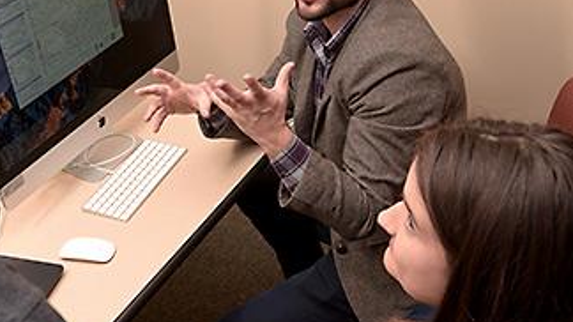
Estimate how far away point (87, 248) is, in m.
1.462
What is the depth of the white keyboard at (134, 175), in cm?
165.8
